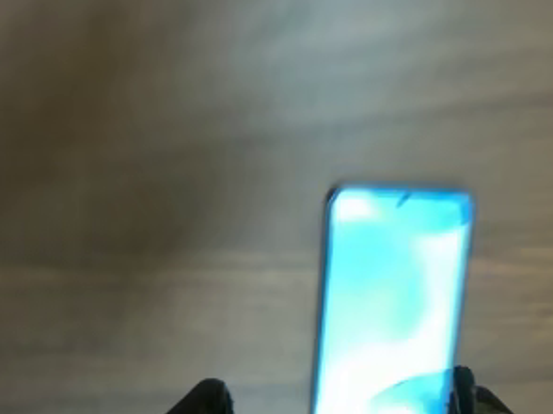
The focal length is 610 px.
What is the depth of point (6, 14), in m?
0.267
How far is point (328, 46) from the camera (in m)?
0.298
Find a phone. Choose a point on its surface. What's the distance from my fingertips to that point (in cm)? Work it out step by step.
Where the fingertips would meet: at (343, 413), depth ~ 9.5 cm
Phone: at (399, 226), depth ~ 31.6 cm
Ahead = object depth - fingertip depth = 31.6 - 9.5 = 22.1 cm
Right of the fingertips ~ 2.7 cm
Down from the fingertips ~ -1.8 cm
Total distance = sqrt(ahead**2 + right**2 + down**2) = sqrt(22.1**2 + 2.7**2 + (-1.8)**2) = 22.3 cm
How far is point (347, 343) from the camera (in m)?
0.326
